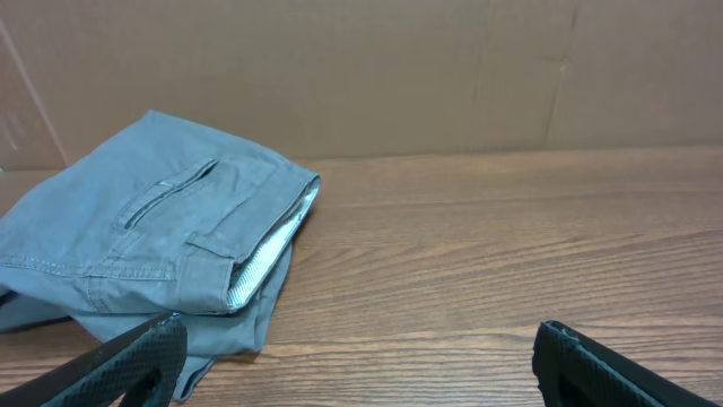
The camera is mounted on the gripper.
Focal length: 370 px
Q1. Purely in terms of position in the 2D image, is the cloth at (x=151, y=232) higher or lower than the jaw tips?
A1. higher

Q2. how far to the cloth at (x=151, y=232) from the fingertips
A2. 27.3 centimetres

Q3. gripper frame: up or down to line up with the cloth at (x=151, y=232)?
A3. down

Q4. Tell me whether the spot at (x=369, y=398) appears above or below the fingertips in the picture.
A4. below

